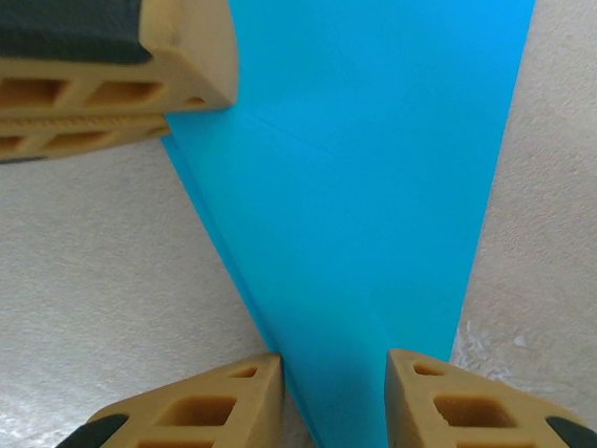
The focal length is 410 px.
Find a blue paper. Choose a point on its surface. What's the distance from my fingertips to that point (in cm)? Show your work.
Where the fingertips would meet: pixel (336, 370), depth ≈ 9.4 cm
Blue paper: pixel (339, 187), depth ≈ 11.8 cm
Forward = object depth − fingertip depth = 11.8 − 9.4 = 2.4 cm
Right of the fingertips ≈ 0.1 cm
Down from the fingertips ≈ -4.4 cm
Total distance = √(forward² + right² + down²) = √(2.4² + 0.1² + (-4.4)²) = 5.0 cm
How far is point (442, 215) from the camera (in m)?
0.123
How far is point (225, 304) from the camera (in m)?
0.113
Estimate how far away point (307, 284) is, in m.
0.115
